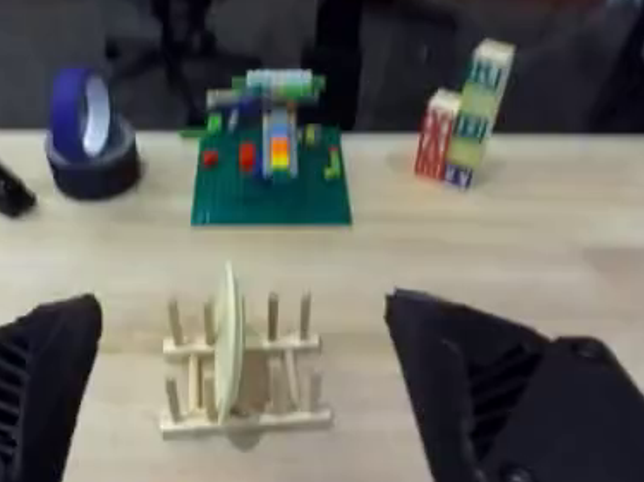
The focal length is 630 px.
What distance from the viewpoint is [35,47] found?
8.480 ft

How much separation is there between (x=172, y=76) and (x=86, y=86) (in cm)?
187.1

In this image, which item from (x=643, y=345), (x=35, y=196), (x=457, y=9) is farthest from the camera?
(x=457, y=9)

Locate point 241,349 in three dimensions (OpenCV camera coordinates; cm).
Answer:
(-5.2, 6.9, 39.5)

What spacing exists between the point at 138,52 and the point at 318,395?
2352 millimetres

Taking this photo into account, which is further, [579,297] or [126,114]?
[126,114]

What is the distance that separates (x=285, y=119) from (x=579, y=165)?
1.080ft

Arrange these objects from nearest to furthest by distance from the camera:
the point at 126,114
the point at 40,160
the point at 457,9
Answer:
the point at 40,160, the point at 126,114, the point at 457,9

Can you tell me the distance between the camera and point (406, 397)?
49.7 cm

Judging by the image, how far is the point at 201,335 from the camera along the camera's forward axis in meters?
0.52

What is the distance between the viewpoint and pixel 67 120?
1.842 feet

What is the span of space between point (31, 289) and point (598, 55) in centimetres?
257.1

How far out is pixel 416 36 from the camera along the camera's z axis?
263.0cm

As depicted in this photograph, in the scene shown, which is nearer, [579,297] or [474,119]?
[579,297]

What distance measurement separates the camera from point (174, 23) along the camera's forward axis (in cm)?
198.0

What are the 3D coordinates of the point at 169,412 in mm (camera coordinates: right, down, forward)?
(-114, 129, 456)

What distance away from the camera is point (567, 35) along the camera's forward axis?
271.1 cm

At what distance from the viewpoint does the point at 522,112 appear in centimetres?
231.7

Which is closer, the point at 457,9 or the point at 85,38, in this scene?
the point at 85,38

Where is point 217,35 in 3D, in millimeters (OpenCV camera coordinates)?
(-420, -821, 2492)

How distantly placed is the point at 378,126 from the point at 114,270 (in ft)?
5.62

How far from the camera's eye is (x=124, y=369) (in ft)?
1.62

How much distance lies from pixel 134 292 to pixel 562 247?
15.85 inches
